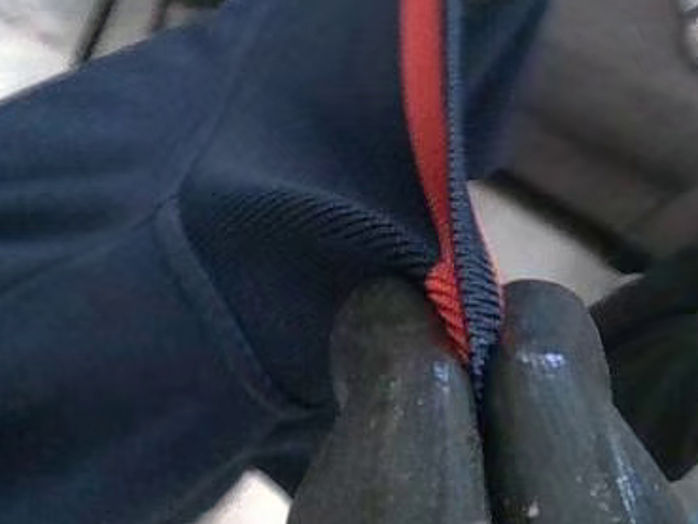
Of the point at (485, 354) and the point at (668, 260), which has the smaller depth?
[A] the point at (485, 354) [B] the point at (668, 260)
[A] the point at (485, 354)
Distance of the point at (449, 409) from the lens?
0.06 m
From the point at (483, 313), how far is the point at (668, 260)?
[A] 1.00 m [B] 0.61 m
[B] 0.61 m
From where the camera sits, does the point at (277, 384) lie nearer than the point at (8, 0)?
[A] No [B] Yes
[B] Yes
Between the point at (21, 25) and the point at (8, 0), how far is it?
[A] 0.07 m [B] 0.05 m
[B] 0.05 m
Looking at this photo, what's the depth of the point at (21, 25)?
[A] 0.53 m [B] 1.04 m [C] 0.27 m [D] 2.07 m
[B] 1.04 m
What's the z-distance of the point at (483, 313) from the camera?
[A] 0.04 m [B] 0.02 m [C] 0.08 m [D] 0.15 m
[C] 0.08 m
